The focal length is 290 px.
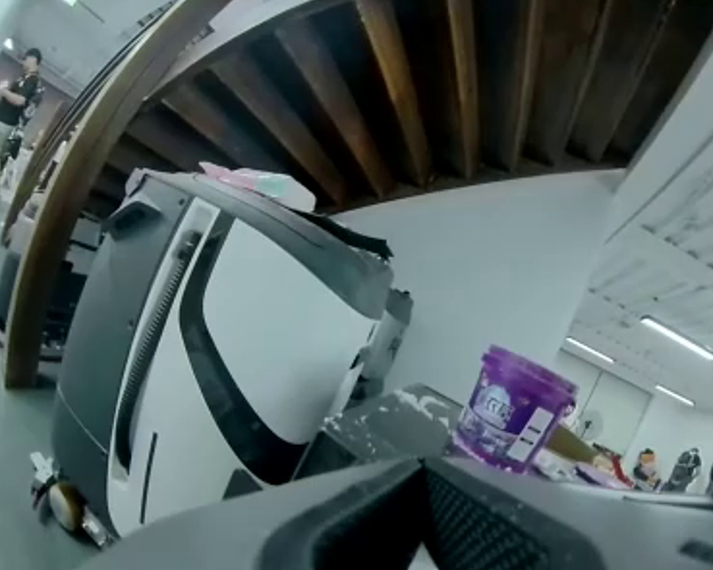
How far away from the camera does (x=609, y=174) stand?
1399mm

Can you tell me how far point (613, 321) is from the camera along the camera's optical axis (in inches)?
125.87

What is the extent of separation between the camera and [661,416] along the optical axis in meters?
3.607

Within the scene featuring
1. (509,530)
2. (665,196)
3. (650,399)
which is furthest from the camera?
(650,399)

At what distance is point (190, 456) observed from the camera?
0.454 m

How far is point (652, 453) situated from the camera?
3.415 meters

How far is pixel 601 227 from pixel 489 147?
876mm

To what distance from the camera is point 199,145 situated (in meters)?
1.386

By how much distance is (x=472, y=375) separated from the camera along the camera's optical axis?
1564 mm

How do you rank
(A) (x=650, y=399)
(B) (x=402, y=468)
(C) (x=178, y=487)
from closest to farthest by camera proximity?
(B) (x=402, y=468) < (C) (x=178, y=487) < (A) (x=650, y=399)

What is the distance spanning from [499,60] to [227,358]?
1381mm

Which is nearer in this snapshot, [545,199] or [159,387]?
[159,387]

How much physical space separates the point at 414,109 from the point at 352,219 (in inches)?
33.02

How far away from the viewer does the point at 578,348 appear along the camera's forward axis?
15.588 ft

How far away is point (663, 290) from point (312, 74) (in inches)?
145.44

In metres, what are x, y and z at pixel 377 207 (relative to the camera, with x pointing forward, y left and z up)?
(1.894, -0.130, 0.509)

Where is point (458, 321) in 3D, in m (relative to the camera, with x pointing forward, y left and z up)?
(1.628, -0.601, -0.214)

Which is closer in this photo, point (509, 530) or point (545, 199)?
point (509, 530)

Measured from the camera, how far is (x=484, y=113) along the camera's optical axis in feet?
4.176

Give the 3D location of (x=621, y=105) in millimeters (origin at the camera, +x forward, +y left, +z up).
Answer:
(937, -1208, 931)

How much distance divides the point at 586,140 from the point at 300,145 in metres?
1.599

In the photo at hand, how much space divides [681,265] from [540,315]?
1.733 m

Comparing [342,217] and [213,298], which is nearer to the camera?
[213,298]
